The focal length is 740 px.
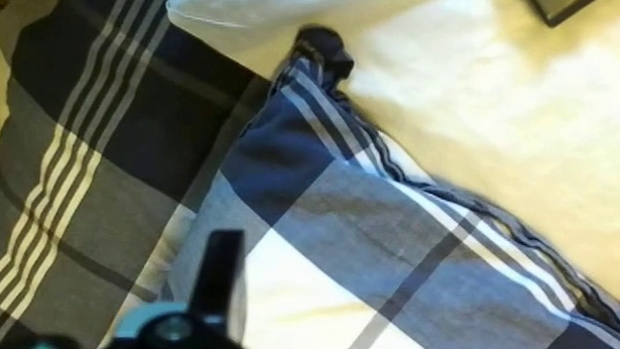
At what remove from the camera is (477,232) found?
37.9cm

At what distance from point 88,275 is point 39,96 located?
13.0 centimetres

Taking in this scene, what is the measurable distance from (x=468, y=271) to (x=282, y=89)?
0.452 feet

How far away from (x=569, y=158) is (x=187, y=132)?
0.23 m

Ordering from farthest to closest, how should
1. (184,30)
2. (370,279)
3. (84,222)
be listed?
(84,222), (184,30), (370,279)

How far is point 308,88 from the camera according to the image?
0.40m

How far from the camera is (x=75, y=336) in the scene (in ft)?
1.77

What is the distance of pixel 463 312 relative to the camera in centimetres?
37.8

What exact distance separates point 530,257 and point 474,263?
0.03m

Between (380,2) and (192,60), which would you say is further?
(192,60)

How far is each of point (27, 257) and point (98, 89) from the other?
14.2cm

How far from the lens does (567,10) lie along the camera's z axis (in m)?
0.36

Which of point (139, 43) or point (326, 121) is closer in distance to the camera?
point (326, 121)

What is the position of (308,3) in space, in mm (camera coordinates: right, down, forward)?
(-1, -92, 399)

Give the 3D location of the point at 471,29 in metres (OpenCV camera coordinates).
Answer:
(0.084, -0.075, 0.385)

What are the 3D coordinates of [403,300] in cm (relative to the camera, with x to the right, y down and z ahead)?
(4.8, 6.5, 38.1)

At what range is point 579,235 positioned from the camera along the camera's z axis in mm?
398

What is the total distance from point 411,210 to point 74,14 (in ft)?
0.85

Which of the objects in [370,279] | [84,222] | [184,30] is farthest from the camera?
[84,222]

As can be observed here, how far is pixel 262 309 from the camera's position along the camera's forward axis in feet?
1.28

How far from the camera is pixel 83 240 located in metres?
0.52

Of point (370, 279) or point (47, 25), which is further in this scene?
point (47, 25)

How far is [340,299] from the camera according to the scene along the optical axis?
1.257ft
